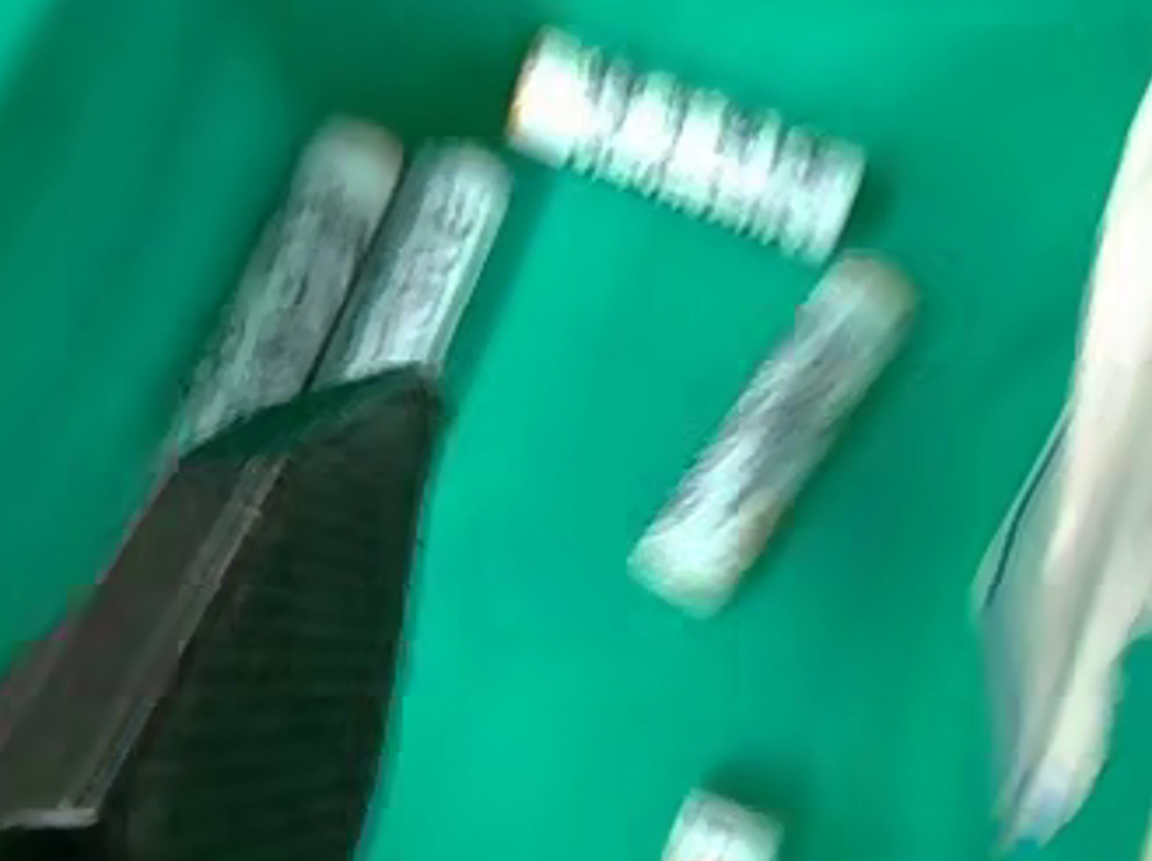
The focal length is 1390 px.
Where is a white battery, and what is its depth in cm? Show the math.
Location: (593, 113)
Opposite edges: (520, 85), (847, 210)
Apparent span = sqrt((847 - 520)**2 + (210 - 85)**2) = 350 px
Physical span ~ 4.9 cm
Distance = focal length * physical span / apparent span = 1390 * 4.9 / 350 = 19.5 cm
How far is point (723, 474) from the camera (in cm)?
18.7
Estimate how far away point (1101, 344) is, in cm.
12.2
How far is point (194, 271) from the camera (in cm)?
16.7
